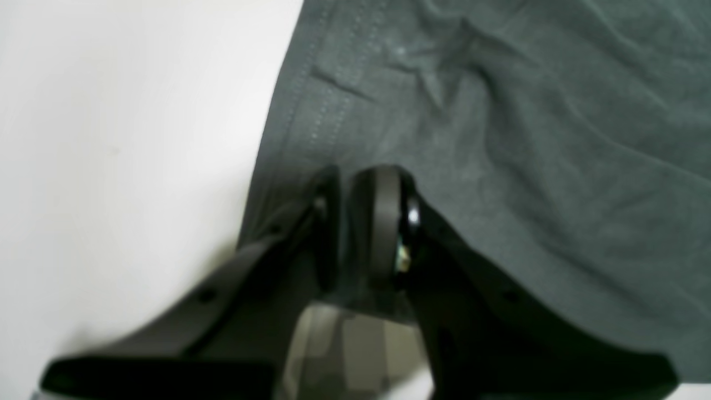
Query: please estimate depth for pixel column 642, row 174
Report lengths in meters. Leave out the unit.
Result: 0.132
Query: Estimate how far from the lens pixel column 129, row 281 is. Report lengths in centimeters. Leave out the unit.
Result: 10.8
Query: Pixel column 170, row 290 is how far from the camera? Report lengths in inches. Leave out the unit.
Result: 4.3
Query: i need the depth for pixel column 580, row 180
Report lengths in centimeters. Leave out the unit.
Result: 12.7
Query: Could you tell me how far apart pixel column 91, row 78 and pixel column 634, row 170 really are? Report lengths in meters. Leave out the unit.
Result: 0.218
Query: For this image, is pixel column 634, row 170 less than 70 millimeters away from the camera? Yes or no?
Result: No.
